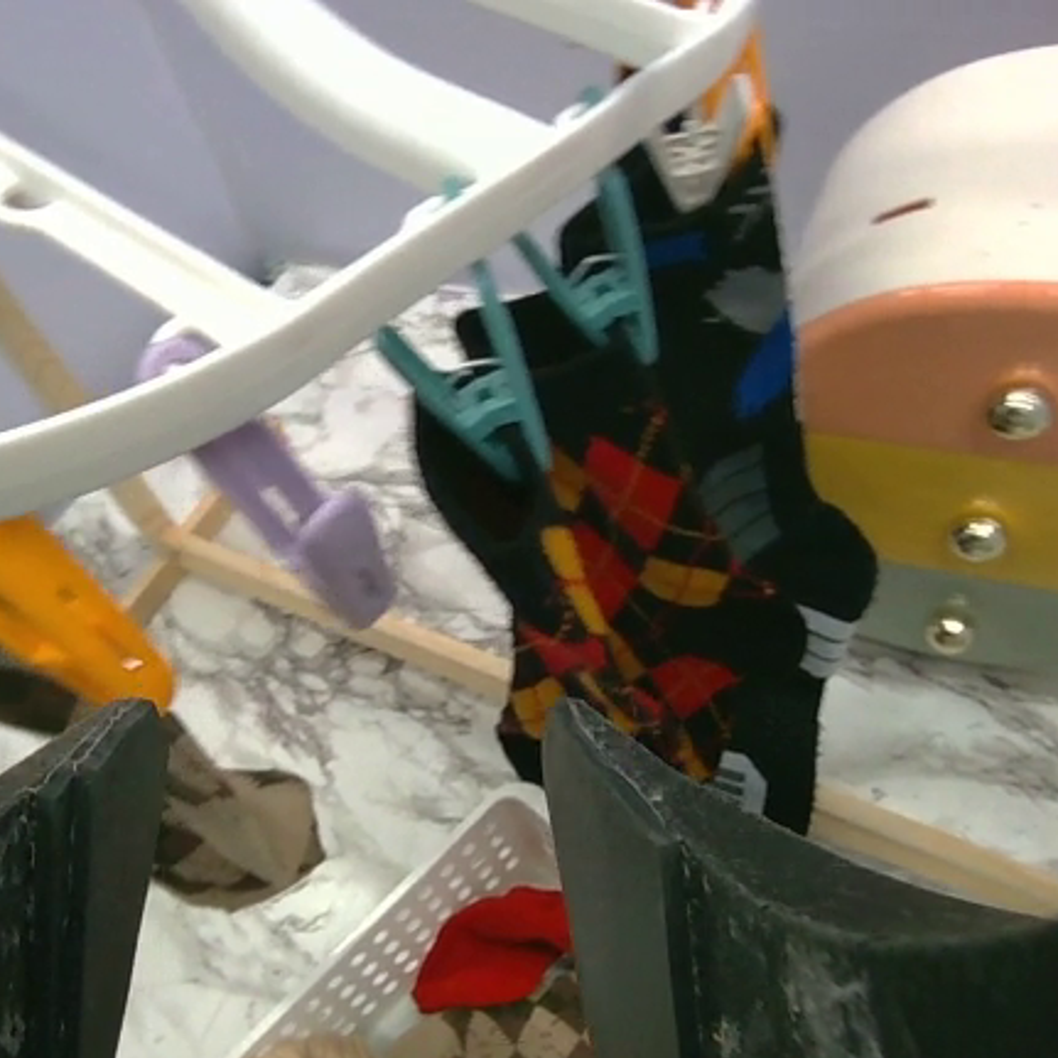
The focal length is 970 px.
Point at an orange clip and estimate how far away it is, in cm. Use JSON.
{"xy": [3, 578], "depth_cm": 17.3}
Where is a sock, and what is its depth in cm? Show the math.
Pixel: (494, 951)
Opposite edges: (474, 902), (503, 1001)
Apparent size = sqrt((503 - 474)^2 + (1001 - 902)^2) = 103 px
True size ≈ 5.0 cm
Depth = focal length * true size / apparent size = 970 * 5.0 / 103 = 47.1 cm
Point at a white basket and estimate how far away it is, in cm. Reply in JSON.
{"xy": [501, 848], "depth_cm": 49.1}
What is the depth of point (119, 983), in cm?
12.3
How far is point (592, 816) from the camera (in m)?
0.111
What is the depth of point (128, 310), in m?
0.874
